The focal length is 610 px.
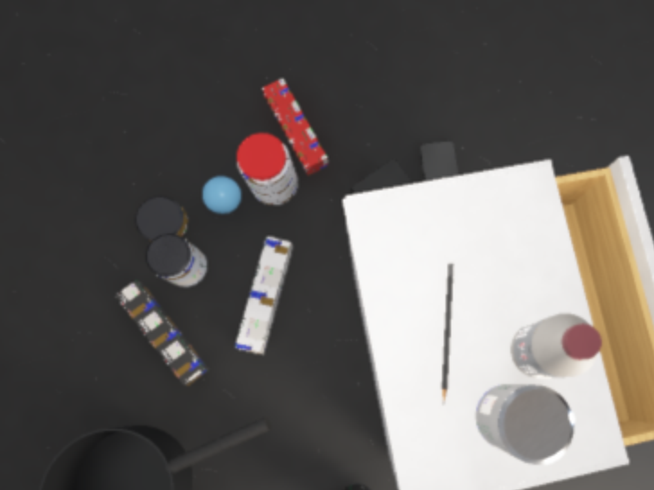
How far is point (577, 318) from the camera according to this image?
0.517m

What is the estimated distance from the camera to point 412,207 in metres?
0.664

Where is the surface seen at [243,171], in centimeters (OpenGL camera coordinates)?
(-13.3, 12.1, -105.1)

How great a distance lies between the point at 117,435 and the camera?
1113 mm

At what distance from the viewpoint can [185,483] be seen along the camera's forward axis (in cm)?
104.8

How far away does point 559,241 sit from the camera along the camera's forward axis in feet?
2.112

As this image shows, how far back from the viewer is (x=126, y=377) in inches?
44.79

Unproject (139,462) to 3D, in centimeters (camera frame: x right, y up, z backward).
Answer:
(-31.7, -37.5, -110.0)

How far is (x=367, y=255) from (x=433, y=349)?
122 millimetres

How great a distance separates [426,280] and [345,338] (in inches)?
19.77

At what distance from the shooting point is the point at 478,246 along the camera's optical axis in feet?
2.129

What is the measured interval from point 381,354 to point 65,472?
0.689 metres

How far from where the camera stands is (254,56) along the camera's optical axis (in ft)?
4.134

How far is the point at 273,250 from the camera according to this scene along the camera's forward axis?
1.132 metres

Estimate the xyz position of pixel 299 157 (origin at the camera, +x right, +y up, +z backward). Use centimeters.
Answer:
(-4.8, 16.4, -117.5)
